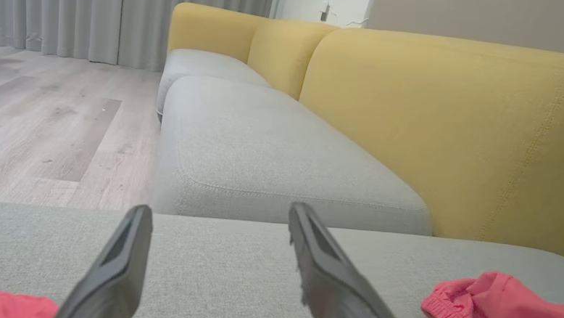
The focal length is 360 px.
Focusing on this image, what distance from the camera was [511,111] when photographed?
29.42 inches

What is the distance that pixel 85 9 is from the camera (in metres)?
3.15

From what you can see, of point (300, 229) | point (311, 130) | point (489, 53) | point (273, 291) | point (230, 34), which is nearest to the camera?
point (300, 229)

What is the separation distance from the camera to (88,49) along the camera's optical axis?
3.27 metres

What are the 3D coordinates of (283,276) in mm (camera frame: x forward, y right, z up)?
(355, 1, -118)

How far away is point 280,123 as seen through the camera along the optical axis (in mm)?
1033

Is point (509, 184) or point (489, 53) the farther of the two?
point (489, 53)

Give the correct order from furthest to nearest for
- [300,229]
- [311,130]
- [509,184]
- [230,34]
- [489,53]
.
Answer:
[230,34], [311,130], [489,53], [509,184], [300,229]

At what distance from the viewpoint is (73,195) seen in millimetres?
1041

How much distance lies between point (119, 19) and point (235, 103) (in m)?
2.81

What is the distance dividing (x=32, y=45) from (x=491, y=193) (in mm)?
3816

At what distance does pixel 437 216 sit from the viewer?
84.4 centimetres

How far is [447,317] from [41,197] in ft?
3.62

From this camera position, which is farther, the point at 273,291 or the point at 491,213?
the point at 491,213

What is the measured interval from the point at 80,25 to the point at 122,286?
3863 mm

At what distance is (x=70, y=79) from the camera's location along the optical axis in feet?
7.92

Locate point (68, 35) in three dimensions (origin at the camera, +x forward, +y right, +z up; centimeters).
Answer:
(316.6, -203.9, 120.7)

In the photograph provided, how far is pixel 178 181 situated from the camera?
2.116 ft

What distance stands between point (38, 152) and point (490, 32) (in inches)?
63.99

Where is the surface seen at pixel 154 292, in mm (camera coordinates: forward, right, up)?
(283, -108, -114)

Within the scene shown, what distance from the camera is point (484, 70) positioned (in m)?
0.84

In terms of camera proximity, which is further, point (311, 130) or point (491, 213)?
point (311, 130)

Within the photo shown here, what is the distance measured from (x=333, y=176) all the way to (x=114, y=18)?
3326 mm
